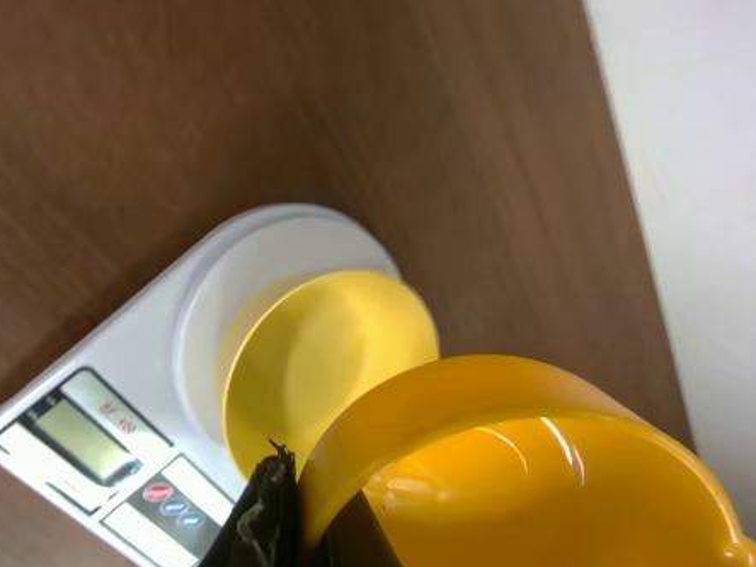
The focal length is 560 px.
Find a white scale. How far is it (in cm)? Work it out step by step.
Pixel: (104, 436)
Endpoints: (73, 516), (301, 204)
Size in the image = sqrt((301 - 73)^2 + (516 - 204)^2) = 386 px
True size ≈ 20.2 cm
Depth = focal length * true size / size in the image = 560 * 20.2 / 386 = 29.3 cm
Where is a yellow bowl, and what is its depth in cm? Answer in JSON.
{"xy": [540, 498], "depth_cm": 11.3}
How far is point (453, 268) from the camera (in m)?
0.40
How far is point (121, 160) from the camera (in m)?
0.27
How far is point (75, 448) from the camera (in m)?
0.27
